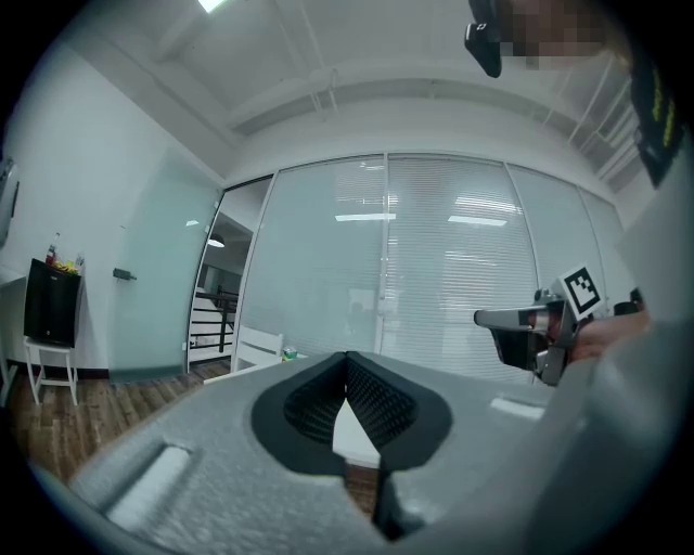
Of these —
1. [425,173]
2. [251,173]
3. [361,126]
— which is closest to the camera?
[425,173]

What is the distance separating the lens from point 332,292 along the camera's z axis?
1080 millimetres

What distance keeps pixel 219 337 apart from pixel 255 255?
6.906 ft

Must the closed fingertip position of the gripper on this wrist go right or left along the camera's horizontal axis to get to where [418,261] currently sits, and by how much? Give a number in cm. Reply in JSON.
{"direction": "right", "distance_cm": 43.2}

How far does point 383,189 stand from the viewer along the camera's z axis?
1.178 metres

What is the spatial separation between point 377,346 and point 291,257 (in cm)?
88.8

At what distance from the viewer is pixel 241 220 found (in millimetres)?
2179

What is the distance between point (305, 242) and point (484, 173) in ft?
5.307

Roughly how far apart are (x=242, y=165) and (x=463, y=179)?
2623 mm

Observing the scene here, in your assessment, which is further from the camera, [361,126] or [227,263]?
[227,263]

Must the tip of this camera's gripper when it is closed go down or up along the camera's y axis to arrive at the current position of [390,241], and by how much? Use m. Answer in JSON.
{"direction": "up", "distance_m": 0.275}

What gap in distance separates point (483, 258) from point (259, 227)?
5.925 feet

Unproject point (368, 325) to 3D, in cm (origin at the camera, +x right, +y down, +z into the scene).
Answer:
(11.7, 32.1, 97.9)

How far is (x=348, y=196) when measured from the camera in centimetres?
123.2

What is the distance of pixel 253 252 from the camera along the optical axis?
132.4 cm

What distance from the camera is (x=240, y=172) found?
173.0 centimetres

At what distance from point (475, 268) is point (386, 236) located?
622 millimetres

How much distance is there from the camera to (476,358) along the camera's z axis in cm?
76.4

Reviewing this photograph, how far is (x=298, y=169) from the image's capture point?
145.5 cm

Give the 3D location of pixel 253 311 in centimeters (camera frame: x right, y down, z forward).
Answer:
(-77.5, 30.5, 119.0)

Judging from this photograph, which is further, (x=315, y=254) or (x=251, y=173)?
(x=251, y=173)

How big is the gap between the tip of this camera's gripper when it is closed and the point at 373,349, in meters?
0.926

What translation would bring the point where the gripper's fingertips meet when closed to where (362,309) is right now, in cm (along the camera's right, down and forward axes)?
(7.7, 17.0, 90.0)

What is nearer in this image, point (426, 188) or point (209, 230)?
point (426, 188)

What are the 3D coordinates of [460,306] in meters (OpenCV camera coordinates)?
(0.673, 0.196, 0.869)

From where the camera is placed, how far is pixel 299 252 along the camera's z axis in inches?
47.61

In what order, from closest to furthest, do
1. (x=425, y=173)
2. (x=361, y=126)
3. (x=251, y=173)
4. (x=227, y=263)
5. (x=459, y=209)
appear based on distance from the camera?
1. (x=459, y=209)
2. (x=425, y=173)
3. (x=361, y=126)
4. (x=251, y=173)
5. (x=227, y=263)
